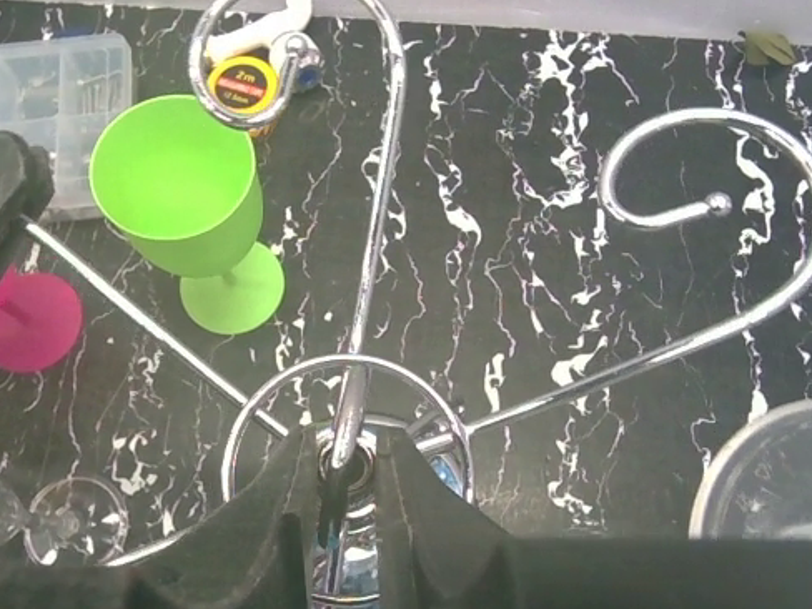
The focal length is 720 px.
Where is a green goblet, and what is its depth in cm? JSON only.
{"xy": [177, 190], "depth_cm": 41.4}
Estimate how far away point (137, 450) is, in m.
0.491
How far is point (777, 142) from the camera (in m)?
0.538
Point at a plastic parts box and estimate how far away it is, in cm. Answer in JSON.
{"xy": [45, 90], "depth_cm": 52.8}
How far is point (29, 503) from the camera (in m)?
0.481
